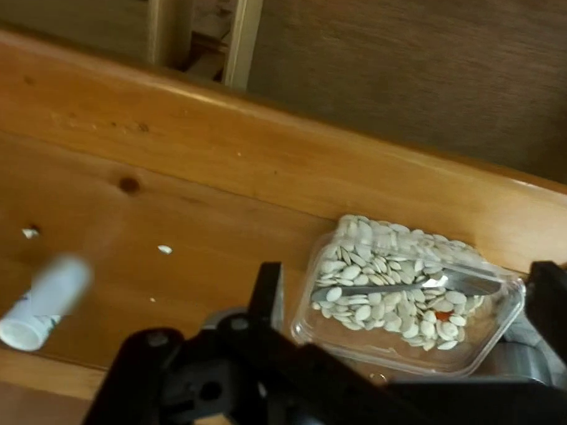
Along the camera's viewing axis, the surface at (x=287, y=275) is 46.9 cm out.
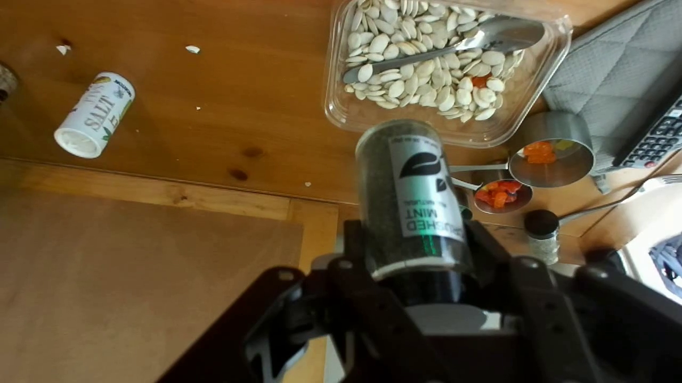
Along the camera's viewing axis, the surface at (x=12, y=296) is 44.7 cm out.
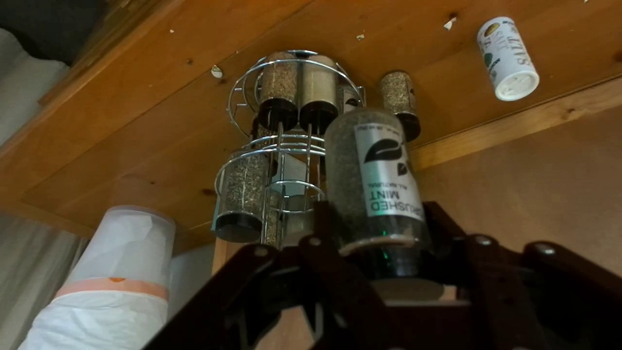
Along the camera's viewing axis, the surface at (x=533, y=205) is 46.1 cm out.
